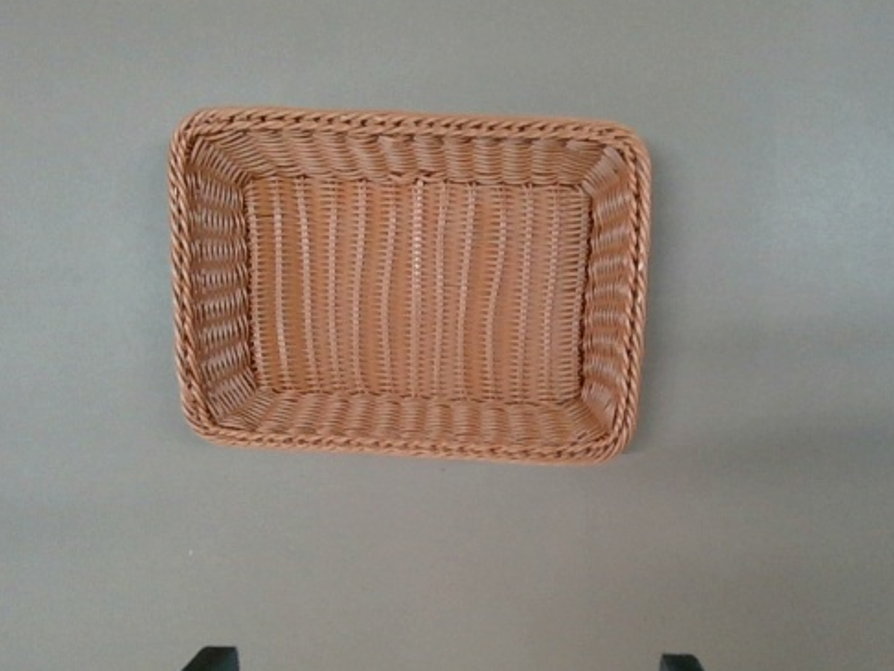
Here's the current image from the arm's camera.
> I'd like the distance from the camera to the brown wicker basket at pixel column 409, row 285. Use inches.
approx. 22.9 inches
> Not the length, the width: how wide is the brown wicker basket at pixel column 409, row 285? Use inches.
approx. 9.8 inches
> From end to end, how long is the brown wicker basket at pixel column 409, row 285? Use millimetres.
approx. 350 millimetres
